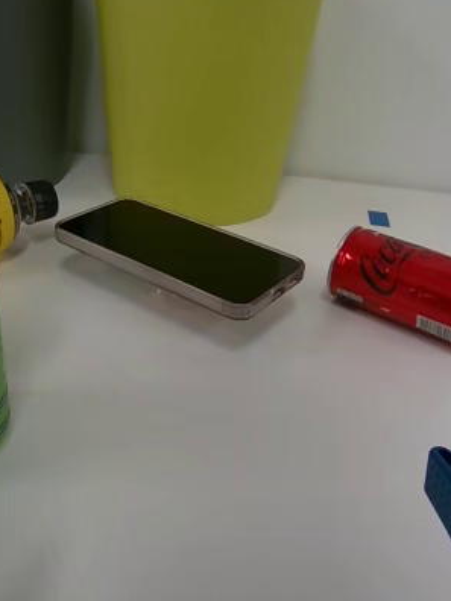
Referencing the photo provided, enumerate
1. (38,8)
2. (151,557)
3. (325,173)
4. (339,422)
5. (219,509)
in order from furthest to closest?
(325,173), (38,8), (339,422), (219,509), (151,557)

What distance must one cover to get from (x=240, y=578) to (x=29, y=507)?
9.3 cm

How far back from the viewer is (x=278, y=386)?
0.338 metres

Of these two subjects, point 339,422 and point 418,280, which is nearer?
point 339,422

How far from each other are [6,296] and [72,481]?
173 mm

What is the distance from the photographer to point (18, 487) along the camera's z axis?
25.7 centimetres

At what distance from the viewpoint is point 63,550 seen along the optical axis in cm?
23.3

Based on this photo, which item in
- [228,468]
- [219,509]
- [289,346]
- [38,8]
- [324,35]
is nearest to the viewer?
[219,509]

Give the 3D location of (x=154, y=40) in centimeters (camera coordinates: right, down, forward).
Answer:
(-5.3, -19.5, 44.2)

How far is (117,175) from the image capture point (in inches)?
21.36

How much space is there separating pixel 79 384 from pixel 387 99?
468 millimetres

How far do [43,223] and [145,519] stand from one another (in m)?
0.317

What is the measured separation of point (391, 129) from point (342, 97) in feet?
0.208

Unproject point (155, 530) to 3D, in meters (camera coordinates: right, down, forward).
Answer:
(-0.029, 0.095, 0.246)

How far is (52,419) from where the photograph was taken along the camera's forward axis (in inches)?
11.68

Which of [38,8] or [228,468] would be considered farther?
[38,8]

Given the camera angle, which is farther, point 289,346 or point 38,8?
point 38,8

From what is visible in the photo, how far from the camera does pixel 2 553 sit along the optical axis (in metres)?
0.229

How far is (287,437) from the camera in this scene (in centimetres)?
30.2

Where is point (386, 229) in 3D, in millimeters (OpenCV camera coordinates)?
(149, -65, 557)

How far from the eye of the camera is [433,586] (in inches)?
9.29

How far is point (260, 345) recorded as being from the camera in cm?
37.2

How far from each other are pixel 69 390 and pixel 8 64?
1.003 feet
